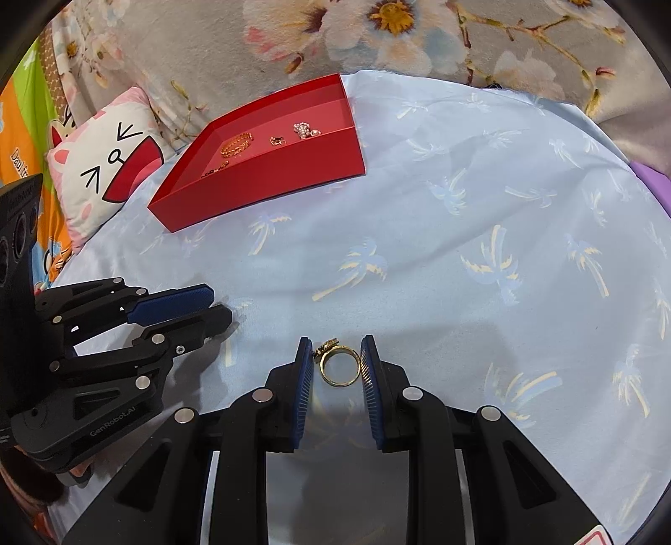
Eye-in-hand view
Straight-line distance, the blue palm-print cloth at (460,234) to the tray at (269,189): 17.6 centimetres.
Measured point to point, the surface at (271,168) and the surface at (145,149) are 51.5 centimetres apart.
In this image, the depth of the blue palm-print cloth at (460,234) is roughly 16.1 centimetres.
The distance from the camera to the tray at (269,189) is 23.4 centimetres.
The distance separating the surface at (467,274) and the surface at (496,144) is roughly 17.3 centimetres.
